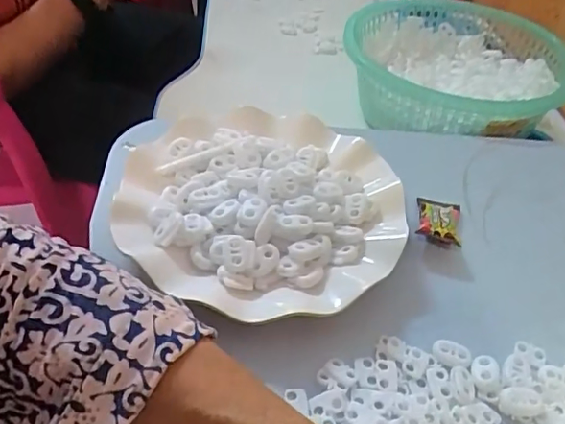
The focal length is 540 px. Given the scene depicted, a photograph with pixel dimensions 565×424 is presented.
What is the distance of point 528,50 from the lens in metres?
0.61

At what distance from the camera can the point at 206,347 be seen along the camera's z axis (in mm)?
242

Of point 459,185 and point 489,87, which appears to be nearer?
point 459,185

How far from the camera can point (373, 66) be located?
0.54 metres

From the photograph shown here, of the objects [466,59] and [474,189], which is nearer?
[474,189]

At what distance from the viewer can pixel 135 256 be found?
312 mm

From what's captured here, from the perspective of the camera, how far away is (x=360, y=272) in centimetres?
32.6

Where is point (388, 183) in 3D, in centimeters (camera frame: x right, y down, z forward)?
(7.4, -2.0, 37.5)

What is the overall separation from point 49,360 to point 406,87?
0.38m

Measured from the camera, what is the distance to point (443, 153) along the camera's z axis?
17.30 inches

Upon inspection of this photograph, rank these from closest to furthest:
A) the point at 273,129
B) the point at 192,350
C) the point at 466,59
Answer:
the point at 192,350, the point at 273,129, the point at 466,59

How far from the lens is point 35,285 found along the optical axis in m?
0.25

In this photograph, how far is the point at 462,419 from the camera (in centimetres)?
27.7

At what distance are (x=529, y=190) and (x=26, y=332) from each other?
36.8 cm

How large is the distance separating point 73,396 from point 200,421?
0.181 ft

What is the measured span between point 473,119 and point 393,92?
80 millimetres

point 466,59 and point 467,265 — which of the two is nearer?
point 467,265

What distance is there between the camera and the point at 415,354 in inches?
11.95

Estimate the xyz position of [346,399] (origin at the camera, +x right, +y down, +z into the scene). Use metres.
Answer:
(0.034, 0.098, 0.281)

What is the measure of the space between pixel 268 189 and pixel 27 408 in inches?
7.23

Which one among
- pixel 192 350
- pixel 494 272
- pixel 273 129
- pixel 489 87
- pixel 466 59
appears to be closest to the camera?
pixel 192 350

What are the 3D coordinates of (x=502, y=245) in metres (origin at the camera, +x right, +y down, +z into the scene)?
(0.155, 0.023, 0.376)
